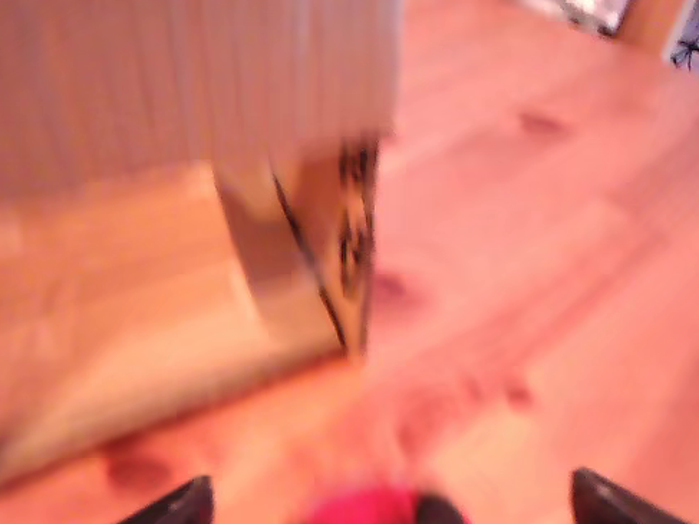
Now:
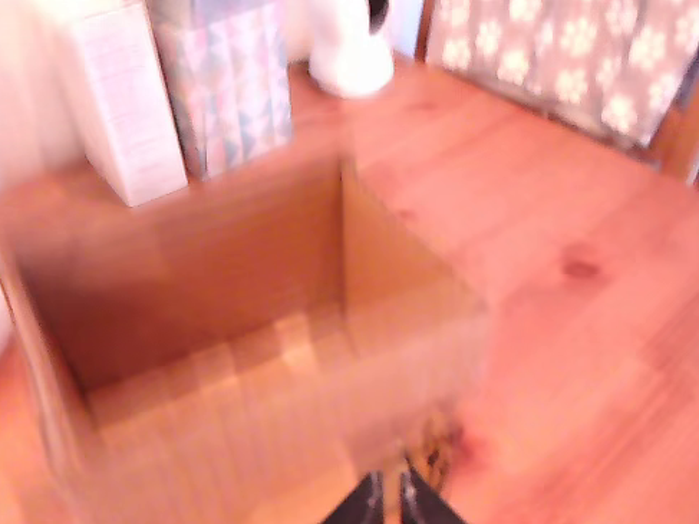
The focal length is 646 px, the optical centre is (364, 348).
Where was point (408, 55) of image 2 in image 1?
out of view
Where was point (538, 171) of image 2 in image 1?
[493, 40]
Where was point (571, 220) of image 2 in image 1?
[529, 81]
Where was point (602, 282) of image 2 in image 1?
[562, 135]
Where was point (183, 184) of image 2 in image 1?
hidden
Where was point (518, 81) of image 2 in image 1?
out of view
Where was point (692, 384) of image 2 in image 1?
[668, 230]
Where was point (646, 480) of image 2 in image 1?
[615, 320]
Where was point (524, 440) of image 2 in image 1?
[466, 277]
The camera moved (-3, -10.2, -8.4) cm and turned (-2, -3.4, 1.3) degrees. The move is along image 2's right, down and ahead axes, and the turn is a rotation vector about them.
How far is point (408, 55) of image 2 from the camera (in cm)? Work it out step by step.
Match in image 1: out of view, so can't triangulate
Depth ~ 71.0 cm
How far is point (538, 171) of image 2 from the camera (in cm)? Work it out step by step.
Match in image 1: (493, 40)
Lens distortion: small
Corrected for the turn = (493, 40) rotated by (2, 3.4, -1.3) degrees = (529, 4)
Shift in y = 4 - 171 = -167 px
Pixels from centre = 4 - 348 = -344 px
Depth = (focal length * move down - pixels from centre * move ahead) / shift = (646 * (-10.2) - (-344) * (-8.4)) / (-167) = (-6589.2 - 2889.6) / (-167) = -9478.8 / (-167) = 56.8 cm
